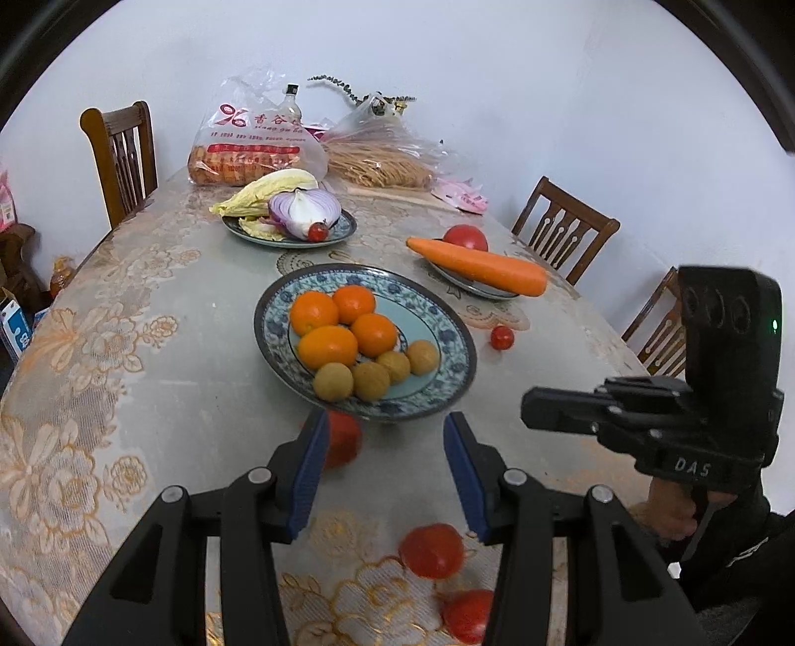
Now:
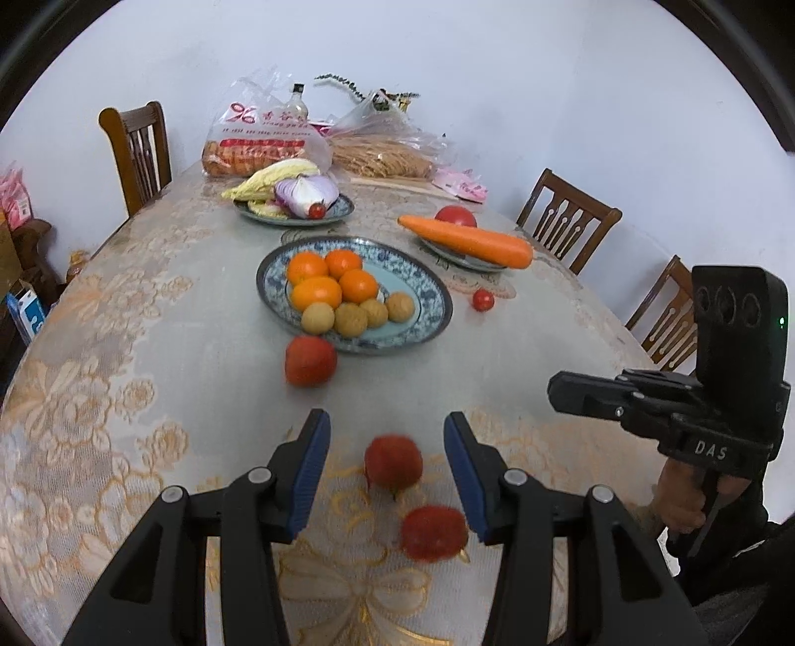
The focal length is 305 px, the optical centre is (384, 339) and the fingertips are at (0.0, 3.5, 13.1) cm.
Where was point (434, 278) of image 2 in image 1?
[452, 315]
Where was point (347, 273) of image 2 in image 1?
[361, 318]
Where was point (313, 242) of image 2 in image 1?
[315, 272]
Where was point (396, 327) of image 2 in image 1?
[419, 381]
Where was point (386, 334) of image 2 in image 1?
[408, 391]
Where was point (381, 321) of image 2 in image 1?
[403, 376]
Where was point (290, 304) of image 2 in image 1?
[297, 359]
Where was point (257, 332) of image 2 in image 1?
[256, 395]
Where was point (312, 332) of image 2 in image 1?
[327, 400]
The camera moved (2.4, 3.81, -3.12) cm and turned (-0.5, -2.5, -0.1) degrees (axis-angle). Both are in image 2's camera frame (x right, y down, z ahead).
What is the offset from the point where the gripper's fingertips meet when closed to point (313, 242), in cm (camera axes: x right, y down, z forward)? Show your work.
Same point in image 1: (315, 272)
Lens distortion: too large to triangulate
Depth by eye ≈ 30.5 cm
Right of the camera ≈ -7.5 cm
Down from the camera ≈ -10.3 cm
From the fingertips = (right, down, depth) - fingertips = (-7.5, -10.3, 30.5) - (0.0, 3.5, 13.1) = (-7.5, -13.8, 17.4) cm
Is that point where the fingertips would close? no
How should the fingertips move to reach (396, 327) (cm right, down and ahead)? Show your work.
Same point in image 1: (419, 381)
Lens distortion: small
With the camera's turn undone = (419, 381) rotated by (0.5, 2.5, 0.1) degrees = (432, 379)
Shift in y = 379 - 327 = 52 px
Pixels from centre = 379 - 339 = 40 px
Depth = (focal length × move down - pixels from centre × move ahead) / shift = (305 × 3.81 - 40 × (-3.12)) / 52 = (1162.05 - (-124.8)) / 52 = 1286.85 / 52 = 24.7 cm
Right of the camera = (x - centre x) × depth / focal length = (396 - 384) × 24.7 / 305 = 1.0 cm
Down from the camera = (y - centre y) × depth / focal length = (327 - 339) × 24.7 / 305 = -1.0 cm
From the fingertips = (right, down, depth) - fingertips = (1.0, -1.0, 24.7) - (0.0, 3.5, 13.1) = (1.0, -4.5, 11.6) cm
Is that point where the fingertips would close? no
